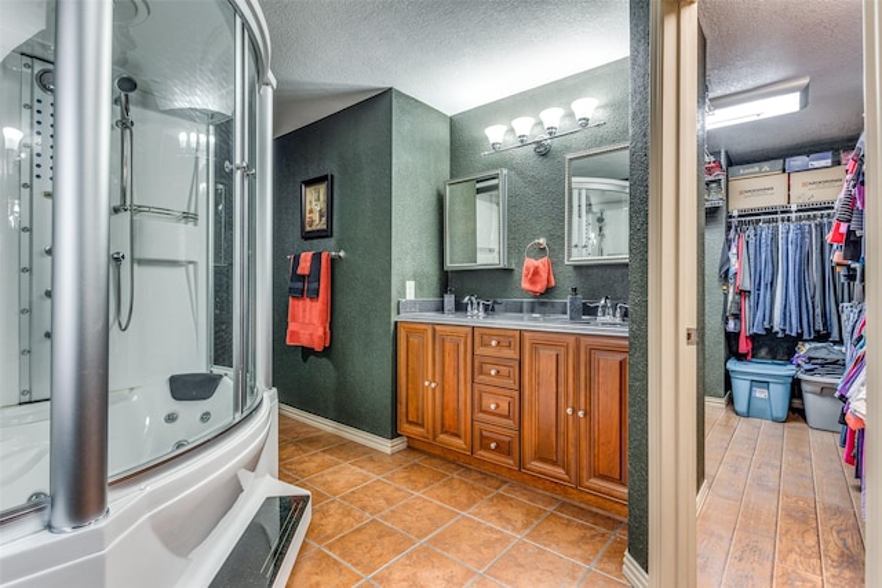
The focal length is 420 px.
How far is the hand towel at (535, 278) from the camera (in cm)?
264.6
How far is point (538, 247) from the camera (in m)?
2.707
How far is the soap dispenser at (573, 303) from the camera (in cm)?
245.9
